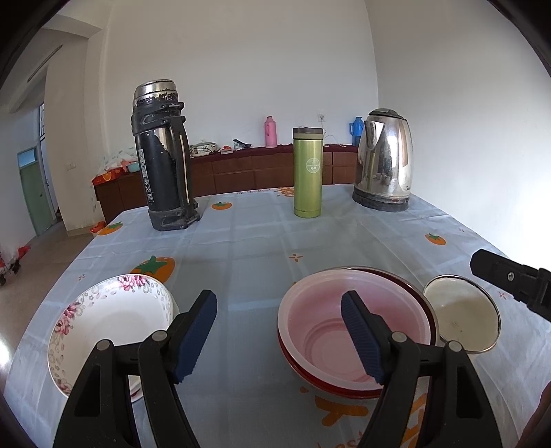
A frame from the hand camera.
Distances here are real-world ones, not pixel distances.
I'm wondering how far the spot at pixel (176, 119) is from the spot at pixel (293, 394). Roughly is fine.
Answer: 46cm
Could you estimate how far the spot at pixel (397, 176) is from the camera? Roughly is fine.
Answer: 44cm
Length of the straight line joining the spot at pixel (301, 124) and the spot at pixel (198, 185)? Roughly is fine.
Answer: 134cm
